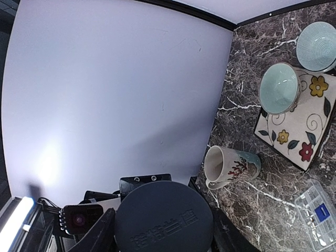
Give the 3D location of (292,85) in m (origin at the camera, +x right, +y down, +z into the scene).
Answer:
(0.289, -0.090, 0.322)

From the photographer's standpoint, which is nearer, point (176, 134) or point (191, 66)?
point (191, 66)

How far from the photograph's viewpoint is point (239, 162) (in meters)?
0.405

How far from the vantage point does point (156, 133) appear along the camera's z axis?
2.433 feet

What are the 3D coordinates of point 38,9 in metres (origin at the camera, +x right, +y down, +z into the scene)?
(-0.507, -0.473, 0.499)

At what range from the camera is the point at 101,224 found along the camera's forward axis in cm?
7.4

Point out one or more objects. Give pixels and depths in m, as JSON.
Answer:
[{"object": "grey cap", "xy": [163, 210], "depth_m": 0.082}, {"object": "pale green bowl", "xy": [281, 86], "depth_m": 0.352}]

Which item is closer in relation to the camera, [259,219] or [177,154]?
[259,219]

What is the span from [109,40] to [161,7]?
0.244m

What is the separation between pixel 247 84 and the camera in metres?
0.539

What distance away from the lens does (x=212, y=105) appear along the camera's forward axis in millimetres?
754

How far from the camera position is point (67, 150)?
26.91 inches

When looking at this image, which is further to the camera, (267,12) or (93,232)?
(267,12)

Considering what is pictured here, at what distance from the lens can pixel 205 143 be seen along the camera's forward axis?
804 millimetres

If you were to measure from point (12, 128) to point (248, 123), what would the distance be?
0.935 m

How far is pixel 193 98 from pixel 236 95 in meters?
0.191

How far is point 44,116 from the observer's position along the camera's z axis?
627mm

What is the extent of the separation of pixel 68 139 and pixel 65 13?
514 mm
